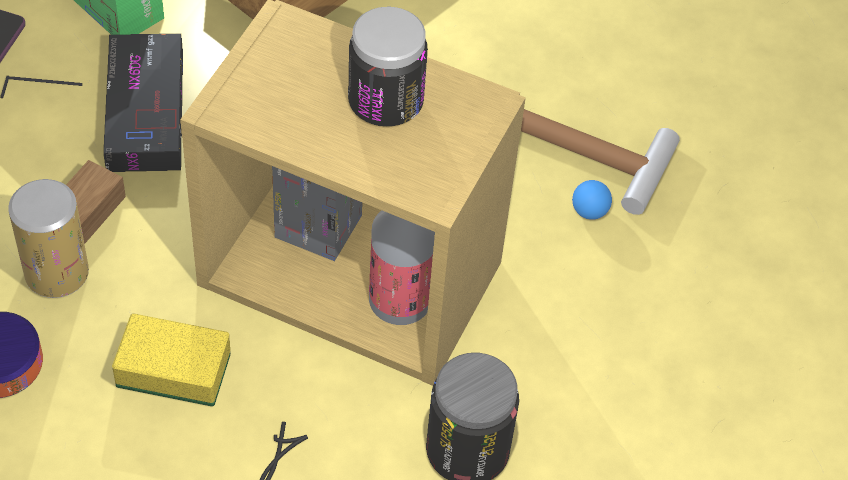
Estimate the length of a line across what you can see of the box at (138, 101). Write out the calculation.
Physical span ≈ 8.2 cm
Opposite edges: (106, 101), (181, 103)
Span in pixels = √((181 - 106)² + (103 - 101)²) = 75 px
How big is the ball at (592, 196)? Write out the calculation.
Physical span ≈ 4.2 cm
Opposite edges: (592, 180), (592, 219)
Span in pixels = 219 - 180 = 39 px
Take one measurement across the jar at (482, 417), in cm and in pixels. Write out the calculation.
Physical span ≈ 8.1 cm
Opposite edges: (429, 412), (515, 421)
Span in pixels = √((515 - 429)² + (421 - 412)²) = 86 px
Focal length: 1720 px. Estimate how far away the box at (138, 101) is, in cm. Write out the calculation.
Depth = focal length · physical span / span in pixels = 1720 · 8.2 / 75 = 188.1 cm
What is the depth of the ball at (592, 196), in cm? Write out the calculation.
Depth = focal length · physical span / span in pixels = 1720 · 4.2 / 39 = 185.2 cm
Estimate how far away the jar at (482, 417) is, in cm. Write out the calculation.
Depth = focal length · physical span / span in pixels = 1720 · 8.1 / 86 = 162.0 cm
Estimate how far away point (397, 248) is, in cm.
166.1
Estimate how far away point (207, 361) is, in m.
1.695
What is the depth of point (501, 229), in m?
1.758
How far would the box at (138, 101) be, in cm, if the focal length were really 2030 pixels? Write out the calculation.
Depth = focal length · physical span / span in pixels = 2030 · 8.2 / 75 = 221.9 cm
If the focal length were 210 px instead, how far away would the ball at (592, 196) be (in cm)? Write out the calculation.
Depth = focal length · physical span / span in pixels = 210 · 4.2 / 39 = 22.6 cm
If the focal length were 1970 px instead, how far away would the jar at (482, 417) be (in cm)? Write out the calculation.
Depth = focal length · physical span / span in pixels = 1970 · 8.1 / 86 = 185.5 cm
